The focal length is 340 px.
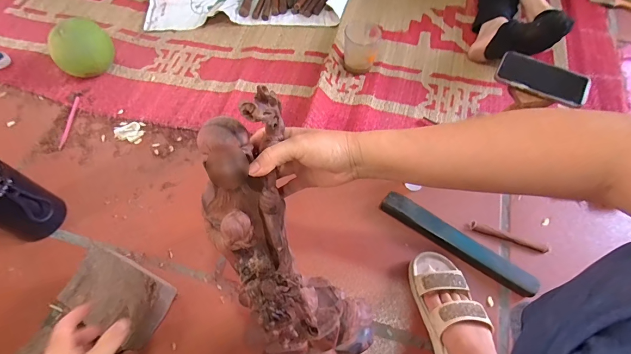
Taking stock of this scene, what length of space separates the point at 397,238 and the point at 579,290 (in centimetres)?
42.4

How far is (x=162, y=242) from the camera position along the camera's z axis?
0.656 m

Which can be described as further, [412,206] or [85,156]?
[85,156]

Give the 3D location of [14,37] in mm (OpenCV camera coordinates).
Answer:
(-839, -389, 939)

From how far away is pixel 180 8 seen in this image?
37.98 inches

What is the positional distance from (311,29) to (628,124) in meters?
0.819

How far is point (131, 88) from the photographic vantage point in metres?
0.838

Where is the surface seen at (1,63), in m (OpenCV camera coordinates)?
(-0.809, -0.293, 0.868)

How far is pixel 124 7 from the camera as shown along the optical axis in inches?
38.65

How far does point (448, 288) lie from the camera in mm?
560

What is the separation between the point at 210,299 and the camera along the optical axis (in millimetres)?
603

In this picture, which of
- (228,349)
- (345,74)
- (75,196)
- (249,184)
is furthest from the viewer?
(345,74)

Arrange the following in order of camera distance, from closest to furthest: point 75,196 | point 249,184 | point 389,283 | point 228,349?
point 249,184, point 228,349, point 389,283, point 75,196

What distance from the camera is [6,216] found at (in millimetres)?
576

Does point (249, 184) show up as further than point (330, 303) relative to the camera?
No

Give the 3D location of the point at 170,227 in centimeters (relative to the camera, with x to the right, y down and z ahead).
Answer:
(-28.7, 10.0, 66.8)

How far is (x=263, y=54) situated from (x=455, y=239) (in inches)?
25.18

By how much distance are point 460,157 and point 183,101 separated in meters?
0.706

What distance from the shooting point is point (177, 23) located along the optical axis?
946 millimetres

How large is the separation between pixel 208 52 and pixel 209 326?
671 mm

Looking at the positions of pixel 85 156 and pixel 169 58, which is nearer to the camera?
pixel 85 156

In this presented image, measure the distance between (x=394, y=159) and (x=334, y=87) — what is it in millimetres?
553

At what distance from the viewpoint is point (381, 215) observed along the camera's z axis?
2.208ft
